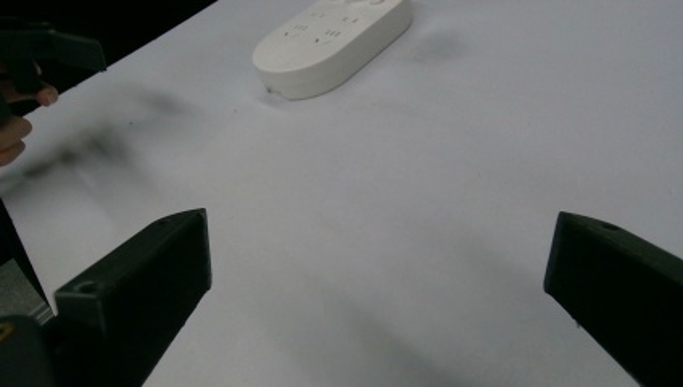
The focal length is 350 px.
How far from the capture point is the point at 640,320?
68 millimetres

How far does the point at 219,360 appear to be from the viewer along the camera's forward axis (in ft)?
0.583

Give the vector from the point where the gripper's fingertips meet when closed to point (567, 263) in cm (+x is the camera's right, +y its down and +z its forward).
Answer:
(4.6, 1.1, -2.8)

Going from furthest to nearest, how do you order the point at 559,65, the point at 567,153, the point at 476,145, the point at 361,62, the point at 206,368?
the point at 361,62
the point at 559,65
the point at 476,145
the point at 567,153
the point at 206,368

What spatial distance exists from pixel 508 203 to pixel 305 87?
190 mm

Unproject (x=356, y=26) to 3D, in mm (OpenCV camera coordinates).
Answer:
(14, -147, 309)

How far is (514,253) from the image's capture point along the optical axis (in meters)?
0.172

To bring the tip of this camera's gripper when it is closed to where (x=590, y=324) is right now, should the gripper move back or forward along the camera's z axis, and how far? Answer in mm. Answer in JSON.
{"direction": "back", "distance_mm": 33}

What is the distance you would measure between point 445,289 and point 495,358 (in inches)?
1.42

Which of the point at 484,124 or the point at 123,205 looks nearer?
the point at 484,124

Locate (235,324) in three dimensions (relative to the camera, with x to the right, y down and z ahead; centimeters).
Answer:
(-5.7, 7.1, 18.8)

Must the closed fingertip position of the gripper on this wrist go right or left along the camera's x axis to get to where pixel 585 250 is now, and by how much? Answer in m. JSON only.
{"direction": "right", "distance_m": 0.047}

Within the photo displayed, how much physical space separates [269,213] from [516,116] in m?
0.175

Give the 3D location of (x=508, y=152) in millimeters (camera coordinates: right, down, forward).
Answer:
(102, -25, 213)

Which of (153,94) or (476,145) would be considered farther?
(153,94)

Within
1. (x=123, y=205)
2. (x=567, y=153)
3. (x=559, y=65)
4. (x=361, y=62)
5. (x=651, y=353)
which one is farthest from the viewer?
(x=361, y=62)

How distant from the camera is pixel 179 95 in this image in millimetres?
380

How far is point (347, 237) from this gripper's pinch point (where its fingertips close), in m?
0.095

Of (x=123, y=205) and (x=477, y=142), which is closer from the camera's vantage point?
(x=477, y=142)

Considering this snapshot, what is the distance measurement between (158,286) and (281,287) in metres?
0.130

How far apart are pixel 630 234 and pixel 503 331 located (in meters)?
0.091

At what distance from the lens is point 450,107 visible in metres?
0.253

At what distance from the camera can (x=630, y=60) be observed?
0.234 m

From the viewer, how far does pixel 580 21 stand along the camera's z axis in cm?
27.7

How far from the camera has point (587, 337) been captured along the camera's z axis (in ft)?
0.466

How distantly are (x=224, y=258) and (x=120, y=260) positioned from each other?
6.23 inches

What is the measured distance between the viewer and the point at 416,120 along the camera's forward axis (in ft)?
0.833
